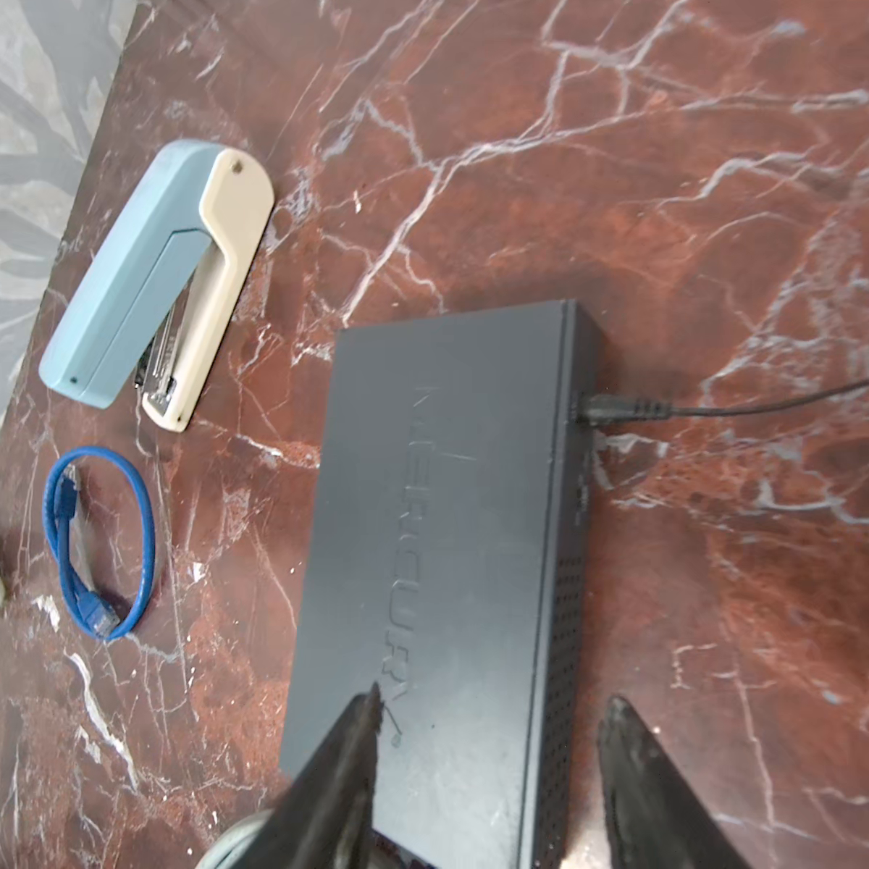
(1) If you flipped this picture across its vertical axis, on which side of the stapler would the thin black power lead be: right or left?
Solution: Left.
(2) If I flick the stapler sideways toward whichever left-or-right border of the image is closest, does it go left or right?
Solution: Left.
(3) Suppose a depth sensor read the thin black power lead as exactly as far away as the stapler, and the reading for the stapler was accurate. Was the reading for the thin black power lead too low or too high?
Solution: Too high.
